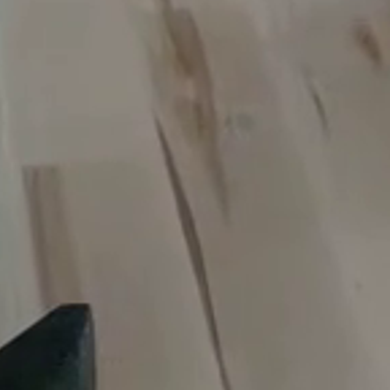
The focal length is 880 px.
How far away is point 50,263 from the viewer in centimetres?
24.9

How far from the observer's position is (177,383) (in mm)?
233

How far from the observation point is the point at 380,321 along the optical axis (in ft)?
0.829

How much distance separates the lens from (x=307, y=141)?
0.288 metres

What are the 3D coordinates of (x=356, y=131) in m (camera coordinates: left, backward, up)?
(-0.054, -0.294, 0.021)

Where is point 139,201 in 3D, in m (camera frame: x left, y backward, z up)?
(0.016, -0.265, -0.002)

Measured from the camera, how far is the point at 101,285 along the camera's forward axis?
247mm

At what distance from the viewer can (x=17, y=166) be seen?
266 millimetres

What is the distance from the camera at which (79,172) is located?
268 millimetres

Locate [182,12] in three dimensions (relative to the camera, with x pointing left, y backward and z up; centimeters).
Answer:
(0.4, -31.5, 6.5)

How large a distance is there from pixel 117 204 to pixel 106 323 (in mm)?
40

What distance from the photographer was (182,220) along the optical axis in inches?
10.37

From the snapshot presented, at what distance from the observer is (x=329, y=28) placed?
0.321 m
